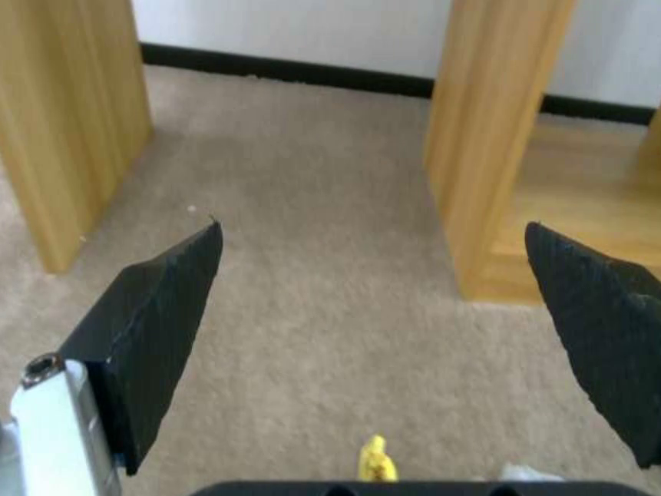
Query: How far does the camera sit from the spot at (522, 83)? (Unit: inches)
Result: 17.7 in
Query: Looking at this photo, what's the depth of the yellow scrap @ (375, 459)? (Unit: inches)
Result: 16.6 in
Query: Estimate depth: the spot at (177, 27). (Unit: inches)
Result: 38.3 in
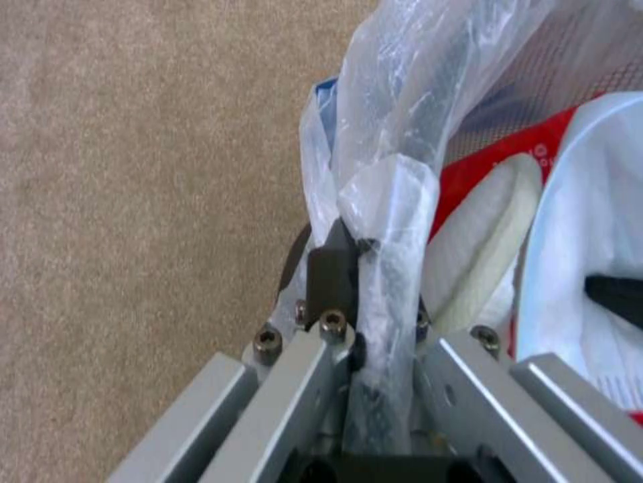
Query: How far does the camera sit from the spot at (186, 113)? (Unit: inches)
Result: 17.5 in
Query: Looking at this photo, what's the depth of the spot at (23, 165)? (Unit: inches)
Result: 15.5 in
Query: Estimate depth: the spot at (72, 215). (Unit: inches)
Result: 15.5 in
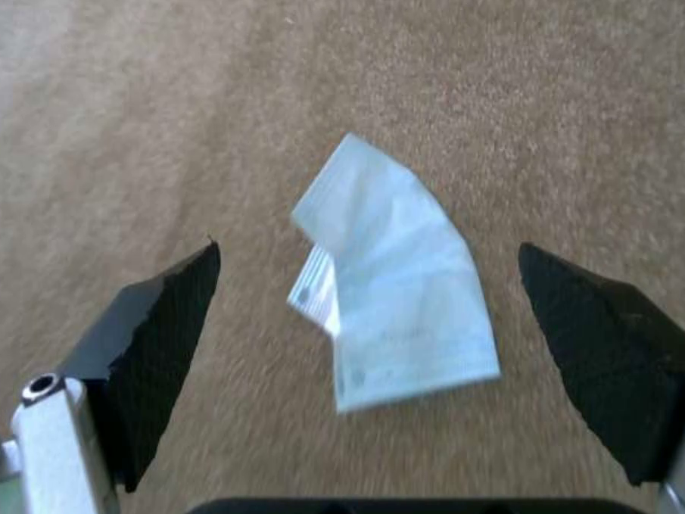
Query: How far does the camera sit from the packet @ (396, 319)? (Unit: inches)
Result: 8.4 in
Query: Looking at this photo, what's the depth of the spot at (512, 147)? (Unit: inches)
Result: 9.1 in
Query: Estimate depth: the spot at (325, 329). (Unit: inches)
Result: 9.1 in
